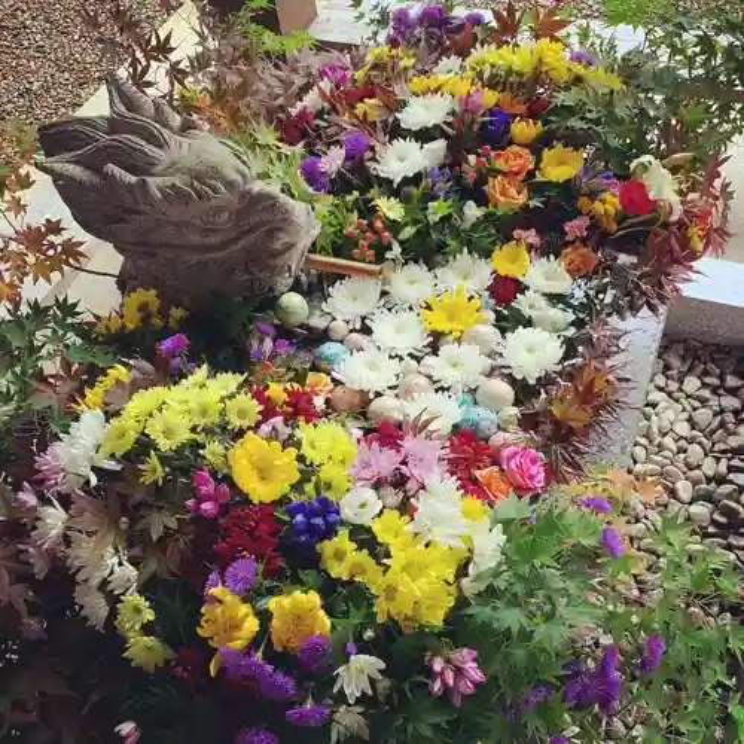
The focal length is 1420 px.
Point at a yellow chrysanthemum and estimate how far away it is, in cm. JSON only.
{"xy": [262, 467], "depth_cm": 174.8}
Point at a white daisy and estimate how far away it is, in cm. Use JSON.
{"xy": [441, 514], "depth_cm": 170.5}
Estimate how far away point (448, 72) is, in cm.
243.0
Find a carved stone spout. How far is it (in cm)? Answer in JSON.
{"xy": [176, 203], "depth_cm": 186.7}
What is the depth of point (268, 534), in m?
1.732
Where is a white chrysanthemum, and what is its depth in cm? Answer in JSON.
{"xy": [484, 555], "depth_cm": 169.8}
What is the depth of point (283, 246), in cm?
197.0
